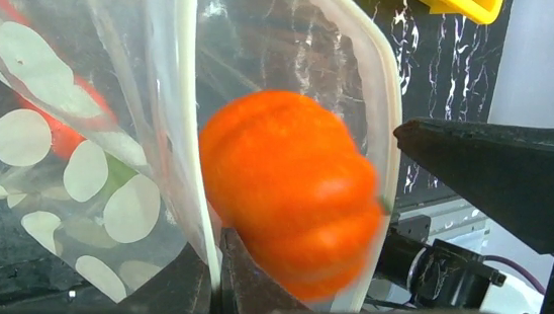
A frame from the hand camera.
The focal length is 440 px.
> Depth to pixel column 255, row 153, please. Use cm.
14.3 centimetres.
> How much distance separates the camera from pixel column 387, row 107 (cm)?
16.3 centimetres.
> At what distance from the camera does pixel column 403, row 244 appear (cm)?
53.6 centimetres.
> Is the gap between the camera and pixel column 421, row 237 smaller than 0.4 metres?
No.
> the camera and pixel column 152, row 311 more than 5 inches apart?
No.
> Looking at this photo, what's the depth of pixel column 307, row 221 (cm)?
13.7 centimetres.
